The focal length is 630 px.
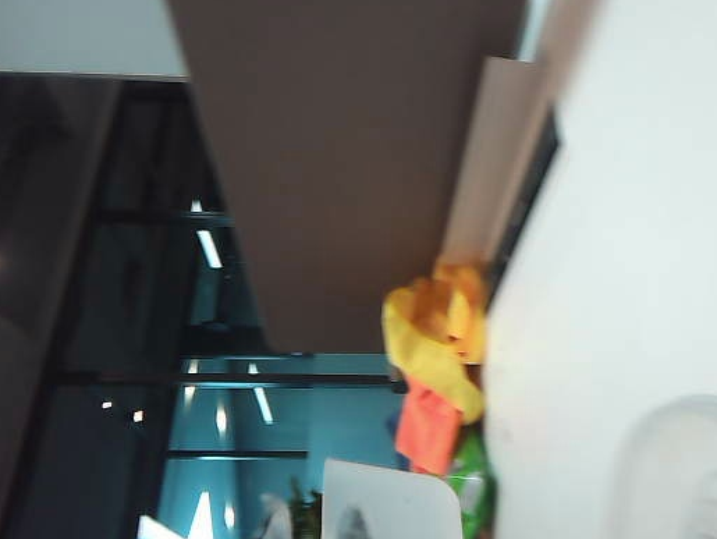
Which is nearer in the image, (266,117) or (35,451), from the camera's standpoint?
(266,117)

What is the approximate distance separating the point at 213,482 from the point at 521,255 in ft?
13.019

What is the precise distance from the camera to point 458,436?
0.845 metres

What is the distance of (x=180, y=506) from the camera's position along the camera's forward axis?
419.9cm

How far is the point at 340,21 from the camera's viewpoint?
57.9 cm

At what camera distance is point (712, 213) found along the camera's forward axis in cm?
30.5

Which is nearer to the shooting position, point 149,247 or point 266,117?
point 266,117

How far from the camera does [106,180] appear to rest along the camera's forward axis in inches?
161.70

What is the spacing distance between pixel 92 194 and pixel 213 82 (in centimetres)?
365.7

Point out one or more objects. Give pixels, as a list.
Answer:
- shovel bowl (391, 531)

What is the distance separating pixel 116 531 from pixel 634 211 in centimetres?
443.3

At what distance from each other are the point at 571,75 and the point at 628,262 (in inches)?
7.20

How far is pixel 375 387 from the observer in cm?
357.8

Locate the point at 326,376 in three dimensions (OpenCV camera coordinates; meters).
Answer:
(-0.183, 0.616, 3.635)

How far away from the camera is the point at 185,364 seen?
5.075m

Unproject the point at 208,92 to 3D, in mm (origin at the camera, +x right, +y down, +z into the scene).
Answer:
(-155, -182, 659)

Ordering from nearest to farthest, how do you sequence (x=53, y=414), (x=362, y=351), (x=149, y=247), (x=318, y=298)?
(x=318, y=298), (x=362, y=351), (x=53, y=414), (x=149, y=247)

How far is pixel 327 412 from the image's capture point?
358.0 cm
